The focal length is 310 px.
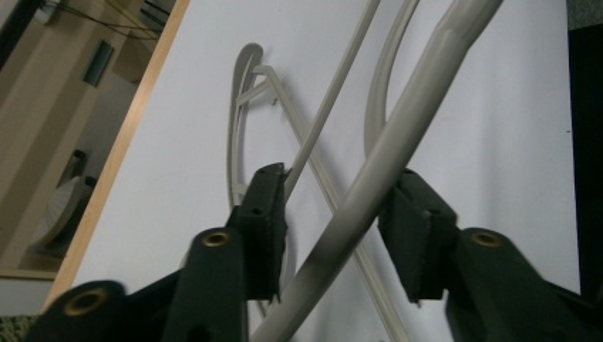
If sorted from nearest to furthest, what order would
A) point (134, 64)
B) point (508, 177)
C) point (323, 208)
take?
point (508, 177), point (323, 208), point (134, 64)

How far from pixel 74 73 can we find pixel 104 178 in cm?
109.8

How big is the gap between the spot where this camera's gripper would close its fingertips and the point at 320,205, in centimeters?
14.4

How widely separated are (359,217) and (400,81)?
0.202 metres

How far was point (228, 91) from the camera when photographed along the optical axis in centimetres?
37.9

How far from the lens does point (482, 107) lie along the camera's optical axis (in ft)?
0.713

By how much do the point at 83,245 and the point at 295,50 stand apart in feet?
1.344

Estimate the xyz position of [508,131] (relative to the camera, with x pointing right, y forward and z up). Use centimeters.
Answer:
(13.7, 20.3, 2.6)

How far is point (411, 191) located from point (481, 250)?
24 millimetres

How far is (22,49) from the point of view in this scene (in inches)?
44.79

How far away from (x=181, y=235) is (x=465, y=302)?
1.018ft

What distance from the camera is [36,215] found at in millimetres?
1188

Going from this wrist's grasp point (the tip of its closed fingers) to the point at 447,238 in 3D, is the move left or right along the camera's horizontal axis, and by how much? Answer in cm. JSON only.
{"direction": "right", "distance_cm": 2.4}

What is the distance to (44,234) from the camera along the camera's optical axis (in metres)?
1.562

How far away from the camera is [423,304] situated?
192 mm

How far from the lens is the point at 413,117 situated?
8.6 cm

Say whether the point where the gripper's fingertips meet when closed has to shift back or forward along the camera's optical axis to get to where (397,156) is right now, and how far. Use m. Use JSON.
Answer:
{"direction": "back", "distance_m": 0.026}

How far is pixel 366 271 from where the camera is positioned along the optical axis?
20.2cm

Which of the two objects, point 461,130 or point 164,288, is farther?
point 461,130

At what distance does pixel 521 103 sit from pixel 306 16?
0.246 m

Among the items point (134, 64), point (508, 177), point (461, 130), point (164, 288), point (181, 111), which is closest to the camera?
point (164, 288)

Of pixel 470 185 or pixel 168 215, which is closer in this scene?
pixel 470 185

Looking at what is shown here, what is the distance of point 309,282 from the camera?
0.093 metres

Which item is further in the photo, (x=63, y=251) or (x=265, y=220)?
(x=63, y=251)

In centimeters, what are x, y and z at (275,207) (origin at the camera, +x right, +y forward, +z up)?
(-0.7, 8.4, -1.0)

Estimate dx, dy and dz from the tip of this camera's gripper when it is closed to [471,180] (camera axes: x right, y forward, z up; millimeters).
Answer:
(103, 91, 1)

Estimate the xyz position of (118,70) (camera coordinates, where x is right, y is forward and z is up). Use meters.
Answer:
(-1.114, 1.862, 0.610)
